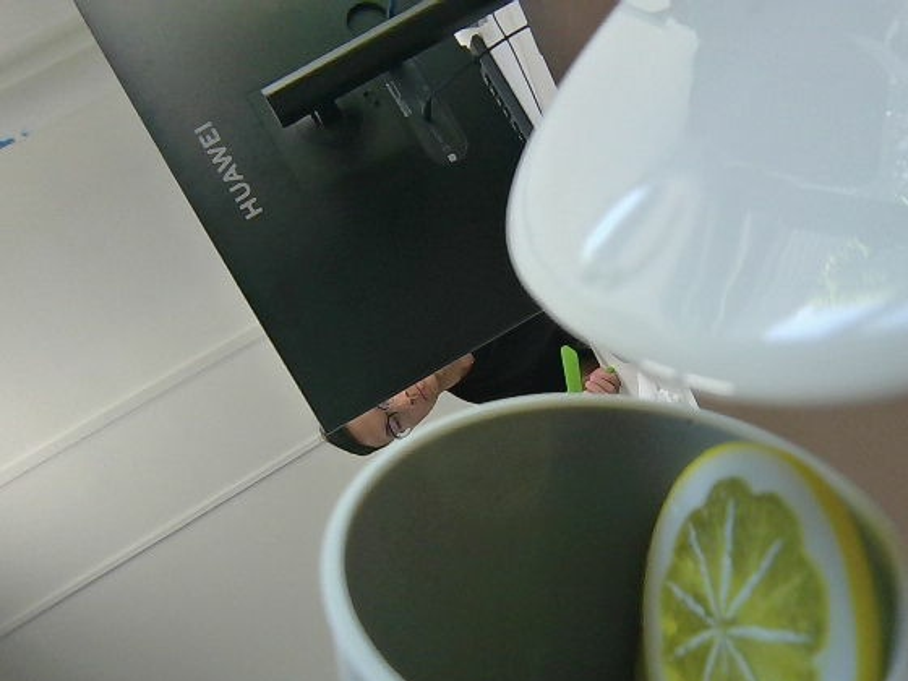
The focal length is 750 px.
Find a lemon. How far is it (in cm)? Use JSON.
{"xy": [762, 647], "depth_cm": 11.7}
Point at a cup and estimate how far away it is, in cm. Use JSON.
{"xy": [483, 550], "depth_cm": 13.6}
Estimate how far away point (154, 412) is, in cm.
250.7
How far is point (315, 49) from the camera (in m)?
0.759
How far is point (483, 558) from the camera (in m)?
0.136
